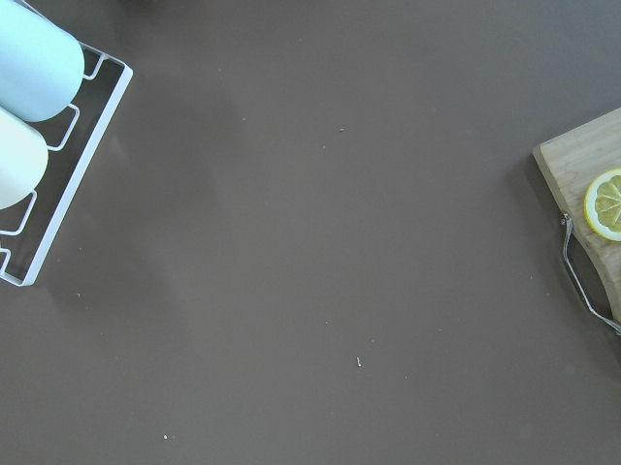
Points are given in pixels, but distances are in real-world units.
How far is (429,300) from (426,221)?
0.229 feet

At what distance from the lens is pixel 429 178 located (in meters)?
0.40

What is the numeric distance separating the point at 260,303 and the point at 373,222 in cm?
12.5

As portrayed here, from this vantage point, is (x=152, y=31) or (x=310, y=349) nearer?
(x=310, y=349)

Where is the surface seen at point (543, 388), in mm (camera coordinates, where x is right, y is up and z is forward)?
(198, -131, 384)

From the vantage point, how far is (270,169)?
1.350ft

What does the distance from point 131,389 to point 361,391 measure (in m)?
0.21

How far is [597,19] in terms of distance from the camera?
15.58 inches

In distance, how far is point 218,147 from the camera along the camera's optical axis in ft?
1.37

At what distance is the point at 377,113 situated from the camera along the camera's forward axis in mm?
407

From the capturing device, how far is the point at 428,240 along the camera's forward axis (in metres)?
0.40

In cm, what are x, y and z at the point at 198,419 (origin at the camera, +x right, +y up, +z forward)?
(-10.1, -16.6, 40.5)

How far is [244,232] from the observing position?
410 millimetres

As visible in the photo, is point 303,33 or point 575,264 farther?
point 303,33

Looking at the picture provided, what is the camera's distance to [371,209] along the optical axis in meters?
0.40

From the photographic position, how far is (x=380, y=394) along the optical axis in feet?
1.29

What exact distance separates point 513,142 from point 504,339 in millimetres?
172

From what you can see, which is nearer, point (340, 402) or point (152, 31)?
point (340, 402)

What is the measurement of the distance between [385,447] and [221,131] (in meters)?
0.32

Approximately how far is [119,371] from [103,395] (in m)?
0.03

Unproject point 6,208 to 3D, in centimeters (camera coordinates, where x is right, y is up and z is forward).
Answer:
(-29.0, 2.5, 42.8)
